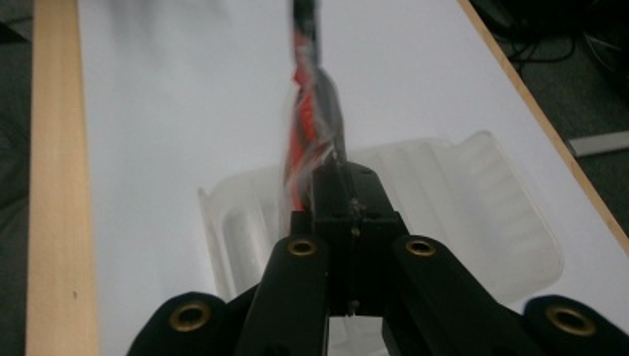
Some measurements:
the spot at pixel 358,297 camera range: 8.4 cm.
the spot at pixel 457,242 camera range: 28.3 cm.
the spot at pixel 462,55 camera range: 46.6 cm.
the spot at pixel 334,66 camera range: 41.2 cm.
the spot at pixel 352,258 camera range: 8.3 cm.
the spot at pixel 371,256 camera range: 8.3 cm.
